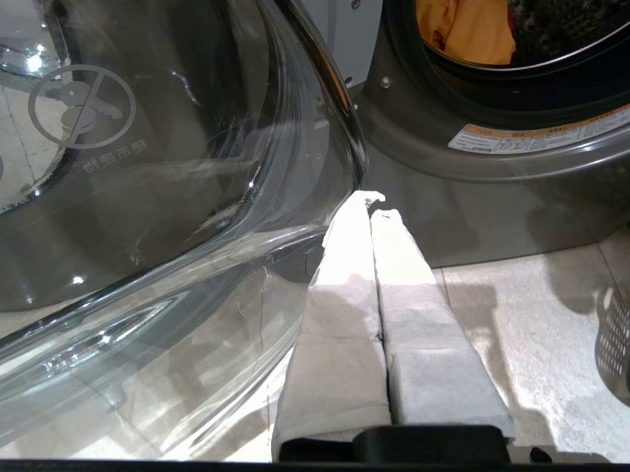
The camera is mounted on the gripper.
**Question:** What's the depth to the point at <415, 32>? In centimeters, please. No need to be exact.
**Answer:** I'd say 36 cm.

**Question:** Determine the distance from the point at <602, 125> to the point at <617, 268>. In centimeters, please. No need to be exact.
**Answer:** Around 40 cm.

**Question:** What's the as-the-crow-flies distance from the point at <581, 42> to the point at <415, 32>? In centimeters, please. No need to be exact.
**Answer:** My estimate is 30 cm.

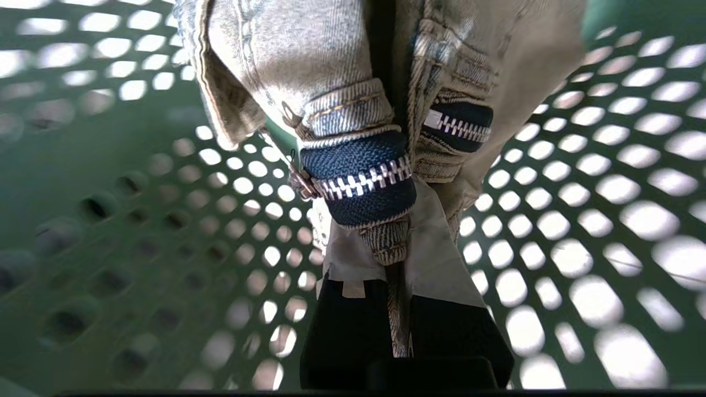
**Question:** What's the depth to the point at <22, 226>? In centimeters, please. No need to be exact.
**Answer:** I'd say 20 cm.

